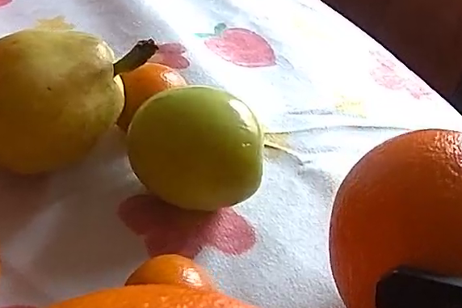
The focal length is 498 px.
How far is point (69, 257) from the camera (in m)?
0.19
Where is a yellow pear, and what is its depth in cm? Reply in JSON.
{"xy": [41, 100], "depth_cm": 17.8}
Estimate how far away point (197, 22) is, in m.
0.32
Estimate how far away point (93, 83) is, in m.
0.18
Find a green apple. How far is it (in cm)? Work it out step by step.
Pixel: (194, 149)
Endpoints: (126, 149), (265, 149)
Apparent size = 265 - 126 = 139 px
Physical size: about 5.5 cm
Depth = focal length * physical size / apparent size = 498 * 5.5 / 139 = 19.7 cm
